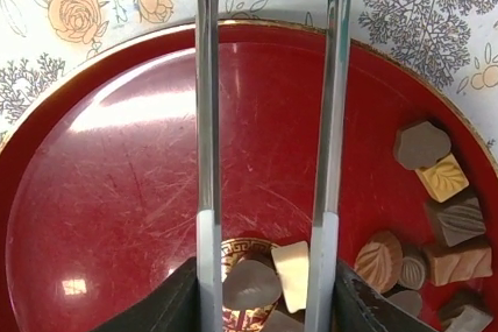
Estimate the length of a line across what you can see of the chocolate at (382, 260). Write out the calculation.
Physical size ≈ 2.6 cm
Edge pixels: (365, 245), (400, 276)
Apparent size = sqrt((400 - 365)^2 + (276 - 245)^2) = 47 px
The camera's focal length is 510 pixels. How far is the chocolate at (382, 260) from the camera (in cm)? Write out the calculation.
Depth = focal length * physical size / apparent size = 510 * 2.6 / 47 = 28.2 cm
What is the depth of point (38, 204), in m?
0.277
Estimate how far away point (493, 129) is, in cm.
27.1
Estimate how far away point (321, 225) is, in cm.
12.5
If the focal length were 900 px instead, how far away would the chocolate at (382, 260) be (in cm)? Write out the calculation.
Depth = focal length * physical size / apparent size = 900 * 2.6 / 47 = 49.8 cm
